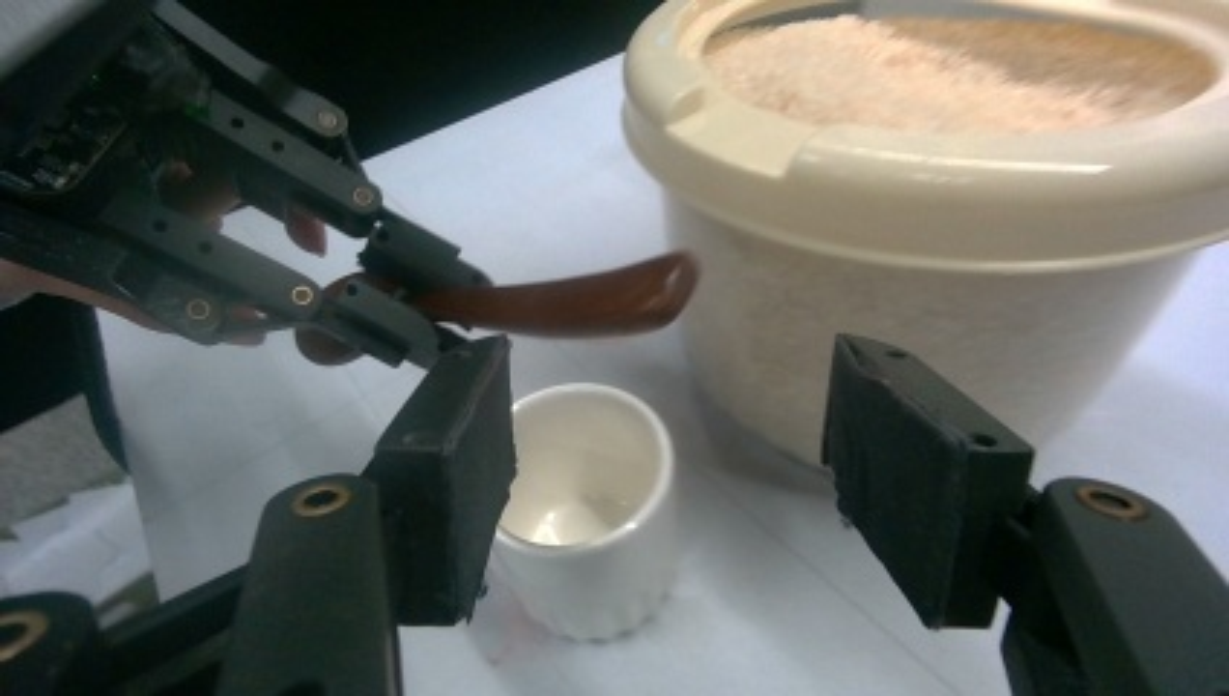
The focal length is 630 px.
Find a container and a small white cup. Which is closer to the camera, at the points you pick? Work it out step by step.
Container: at (992, 247), depth ≈ 14.0 cm
Small white cup: at (586, 558), depth ≈ 17.2 cm
Depths: 14.0 < 17.2
Closer to the camera: container
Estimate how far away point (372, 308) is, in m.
0.162
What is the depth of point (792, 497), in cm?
25.1
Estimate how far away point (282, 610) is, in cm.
5.3
